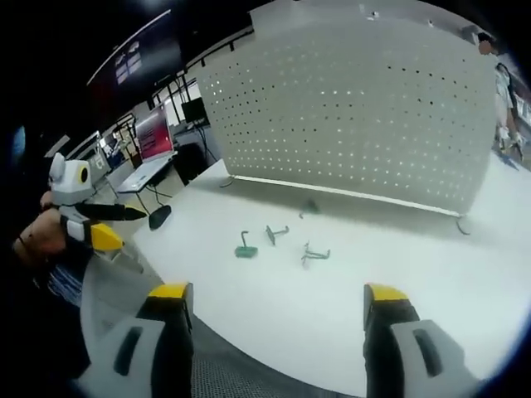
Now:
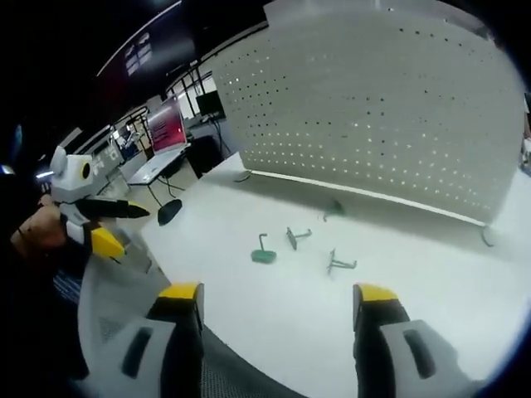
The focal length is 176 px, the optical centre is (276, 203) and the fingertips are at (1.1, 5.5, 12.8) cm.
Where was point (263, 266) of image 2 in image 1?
[245, 261]
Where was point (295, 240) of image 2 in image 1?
[274, 236]
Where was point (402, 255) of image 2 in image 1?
[376, 246]
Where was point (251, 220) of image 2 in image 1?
[235, 221]
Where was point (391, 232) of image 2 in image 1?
[365, 226]
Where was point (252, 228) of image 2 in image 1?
[235, 228]
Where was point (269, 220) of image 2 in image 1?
[250, 221]
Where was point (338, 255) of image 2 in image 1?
[312, 247]
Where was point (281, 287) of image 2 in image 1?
[262, 278]
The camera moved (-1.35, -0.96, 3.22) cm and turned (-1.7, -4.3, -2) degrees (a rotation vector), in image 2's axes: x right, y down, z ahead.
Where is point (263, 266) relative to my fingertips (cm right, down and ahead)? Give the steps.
Match in image 1: (245, 261)
Lens distortion: small
Without the rotation = (245, 261) rotated by (1.7, 4.3, 2) degrees = (257, 254)
Parallax in y = 254 − 266 = -12 px
Pixels from centre = 254 − 203 = 51 px
Depth = (focal length × move down − pixels from centre × move ahead) / parallax = (176 × (-0.96) − 51 × 3.22) / (-12) = (-168.96 − 164.22) / (-12) = -333.18 / (-12) = 27.8 cm
Right of the camera ≈ -2.1 cm
Down from the camera ≈ 10.5 cm
From the fingertips = (right, down, depth) − fingertips = (-2.1, 10.5, 27.8) − (1.1, 5.5, 12.8) = (-3.2, 5.0, 15.0) cm
Between the fingers? no
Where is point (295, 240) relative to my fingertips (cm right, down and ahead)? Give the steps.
Match in image 1: (274, 236)
Lens distortion: small
Without the rotation = (274, 236) rotated by (1.7, 4.3, 2) degrees = (286, 231)
Parallax in x = 286 − 295 = -9 px, too small to triangulate
Depth by eye ≈ 28.7 cm
Right of the camera ≈ 3.3 cm
Down from the camera ≈ 6.1 cm
From the fingertips = (right, down, depth) − fingertips = (3.3, 6.1, 28.7) − (1.1, 5.5, 12.8) = (2.2, 0.6, 15.9) cm
Between the fingers? no
